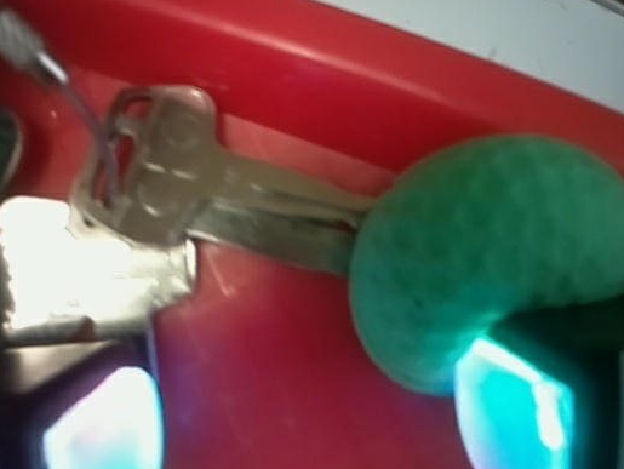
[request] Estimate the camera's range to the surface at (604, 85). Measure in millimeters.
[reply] The camera is 83 mm from the surface at (604, 85).
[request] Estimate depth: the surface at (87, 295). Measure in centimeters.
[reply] Roughly 6.7 cm from the viewpoint.
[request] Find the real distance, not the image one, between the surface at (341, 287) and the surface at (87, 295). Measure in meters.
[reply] They're about 0.044 m apart.
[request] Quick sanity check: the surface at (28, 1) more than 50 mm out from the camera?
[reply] Yes.
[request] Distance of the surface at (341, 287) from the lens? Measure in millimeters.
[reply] The surface at (341, 287) sits about 71 mm away.
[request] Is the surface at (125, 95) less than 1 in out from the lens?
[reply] No.
